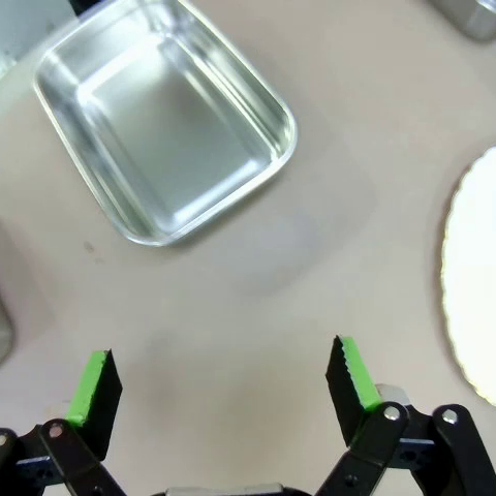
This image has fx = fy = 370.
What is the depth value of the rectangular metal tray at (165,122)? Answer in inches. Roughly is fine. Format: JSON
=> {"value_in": 11}
